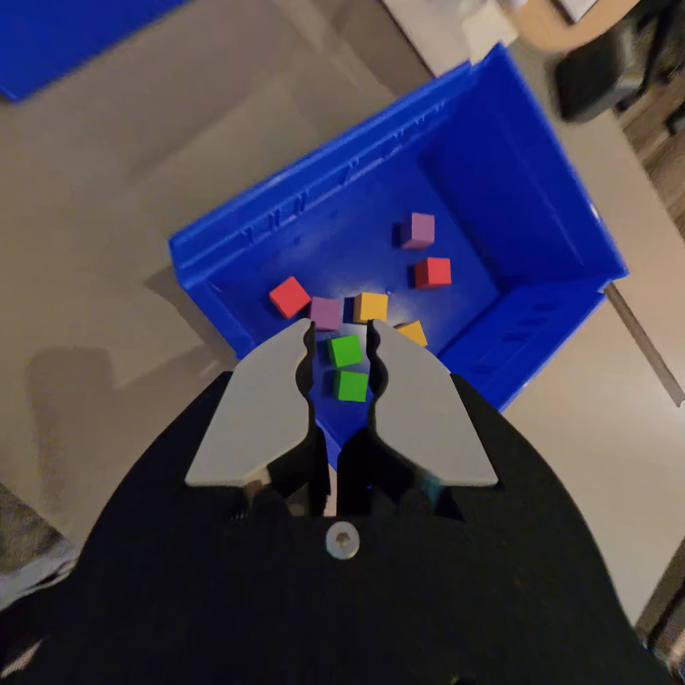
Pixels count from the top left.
From the look of it, the spot at 118,477 is 229mm from the camera.
Of the spot at 80,522 and the spot at 282,439, the camera is farther from the spot at 80,522.
The range from the camera to the spot at 301,59 is 278mm.
